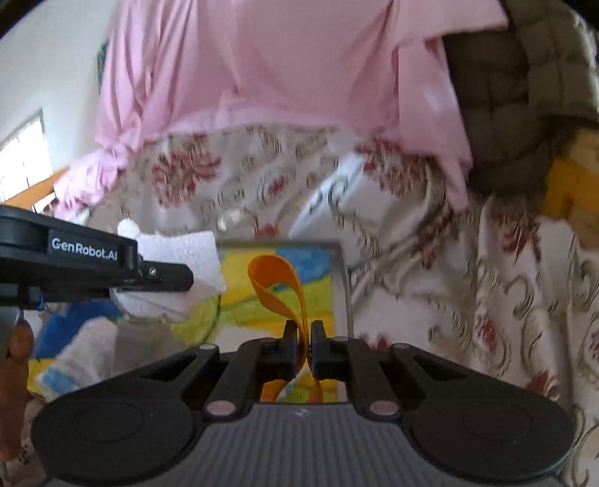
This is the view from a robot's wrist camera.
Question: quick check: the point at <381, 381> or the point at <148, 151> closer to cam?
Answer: I'd say the point at <381, 381>.

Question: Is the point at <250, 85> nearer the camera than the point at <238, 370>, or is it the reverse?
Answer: It's the point at <238, 370>.

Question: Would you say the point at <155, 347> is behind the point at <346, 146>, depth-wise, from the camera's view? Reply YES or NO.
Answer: NO

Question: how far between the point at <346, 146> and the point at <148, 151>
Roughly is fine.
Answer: About 431 millimetres apart.

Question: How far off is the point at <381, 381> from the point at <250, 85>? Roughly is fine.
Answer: Close to 769 millimetres.

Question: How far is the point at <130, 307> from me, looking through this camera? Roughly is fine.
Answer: Approximately 137 millimetres.

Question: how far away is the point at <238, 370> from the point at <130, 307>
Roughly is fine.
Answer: My estimate is 103 millimetres.

